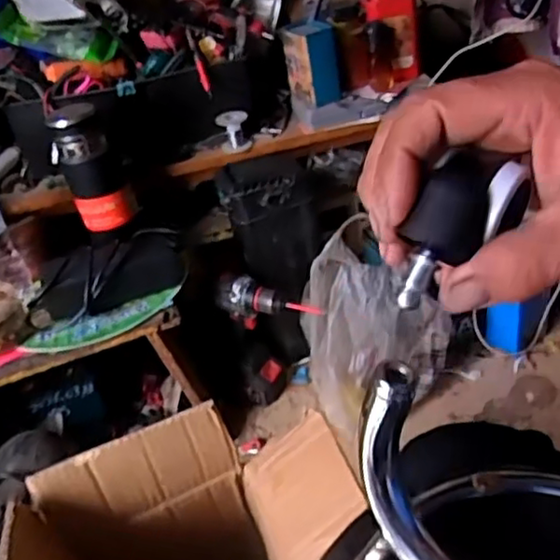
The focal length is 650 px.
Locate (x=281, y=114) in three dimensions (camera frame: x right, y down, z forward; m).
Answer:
(0.011, -0.297, 1.129)

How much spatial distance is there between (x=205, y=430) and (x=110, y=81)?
2.039 ft

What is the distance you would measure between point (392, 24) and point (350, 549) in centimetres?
94.0

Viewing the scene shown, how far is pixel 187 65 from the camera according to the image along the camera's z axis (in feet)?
3.322

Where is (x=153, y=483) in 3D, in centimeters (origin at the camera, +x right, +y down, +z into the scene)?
(-10.5, 17.7, 61.5)

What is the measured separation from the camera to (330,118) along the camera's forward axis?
1068mm

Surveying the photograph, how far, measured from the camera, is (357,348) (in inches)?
38.64

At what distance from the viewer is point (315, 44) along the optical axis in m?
1.026

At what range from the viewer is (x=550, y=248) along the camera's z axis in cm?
23.0

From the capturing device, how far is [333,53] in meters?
1.050

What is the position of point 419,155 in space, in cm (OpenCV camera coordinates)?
(5.5, -4.9, 24.1)

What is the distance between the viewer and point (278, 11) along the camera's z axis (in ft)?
4.036

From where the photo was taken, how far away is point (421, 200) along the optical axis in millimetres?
240

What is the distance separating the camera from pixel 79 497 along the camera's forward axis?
590 mm
